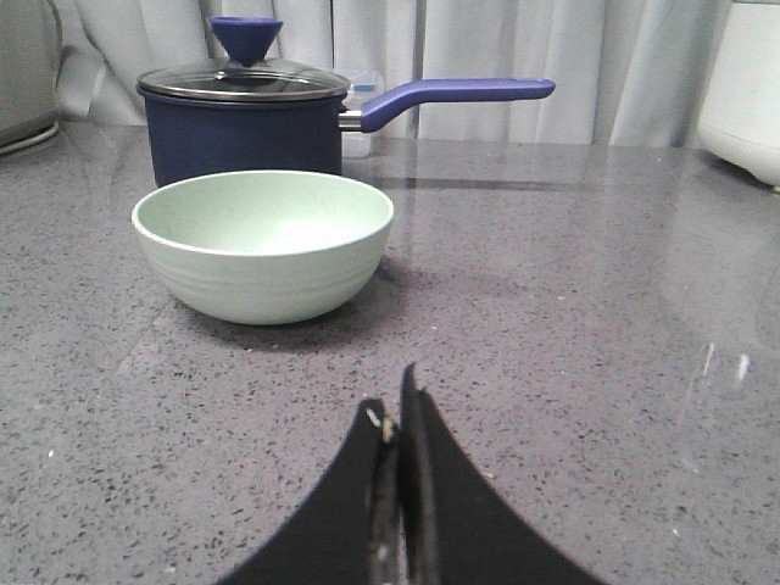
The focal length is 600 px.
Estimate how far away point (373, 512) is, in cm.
7.5
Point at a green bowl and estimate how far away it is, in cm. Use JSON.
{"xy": [263, 243], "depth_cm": 38.1}
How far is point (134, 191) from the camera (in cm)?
51.1
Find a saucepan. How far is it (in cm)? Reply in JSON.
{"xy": [243, 123], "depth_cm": 43.4}
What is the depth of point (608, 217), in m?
0.496
